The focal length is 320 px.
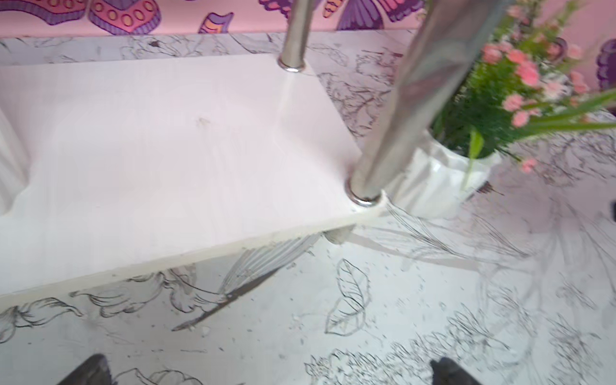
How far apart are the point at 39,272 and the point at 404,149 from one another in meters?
0.234

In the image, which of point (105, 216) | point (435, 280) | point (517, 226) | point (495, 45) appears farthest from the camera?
point (517, 226)

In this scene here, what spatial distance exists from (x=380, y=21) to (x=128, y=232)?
0.566 m

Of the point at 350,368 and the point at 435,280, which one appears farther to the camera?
the point at 435,280

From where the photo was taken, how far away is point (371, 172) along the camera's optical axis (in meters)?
0.240

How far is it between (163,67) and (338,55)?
0.289 m

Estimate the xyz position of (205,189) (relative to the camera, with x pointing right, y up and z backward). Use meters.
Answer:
(-0.077, 0.002, -0.231)

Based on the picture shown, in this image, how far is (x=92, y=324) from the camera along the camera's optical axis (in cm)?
21.7

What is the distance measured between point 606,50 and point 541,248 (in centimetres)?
42.9

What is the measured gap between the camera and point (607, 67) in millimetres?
592

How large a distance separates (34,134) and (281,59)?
0.231 m

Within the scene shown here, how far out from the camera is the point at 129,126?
0.247 m

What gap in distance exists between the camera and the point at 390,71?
509mm

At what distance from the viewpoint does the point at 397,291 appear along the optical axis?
0.297 metres

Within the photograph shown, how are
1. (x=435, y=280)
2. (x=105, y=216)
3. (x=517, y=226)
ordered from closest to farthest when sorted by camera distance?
1. (x=105, y=216)
2. (x=435, y=280)
3. (x=517, y=226)

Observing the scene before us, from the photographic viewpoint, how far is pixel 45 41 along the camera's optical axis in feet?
1.194

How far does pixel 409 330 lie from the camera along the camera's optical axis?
0.279m

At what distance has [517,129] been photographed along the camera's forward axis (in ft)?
0.826

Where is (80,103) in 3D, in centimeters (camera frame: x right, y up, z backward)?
(-18.9, 6.9, -24.7)

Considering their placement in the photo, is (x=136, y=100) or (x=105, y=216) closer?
(x=105, y=216)

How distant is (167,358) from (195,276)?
60 millimetres

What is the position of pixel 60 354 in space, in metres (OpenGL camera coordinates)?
(-0.169, -0.104, -0.203)

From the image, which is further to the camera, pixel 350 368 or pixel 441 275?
pixel 441 275
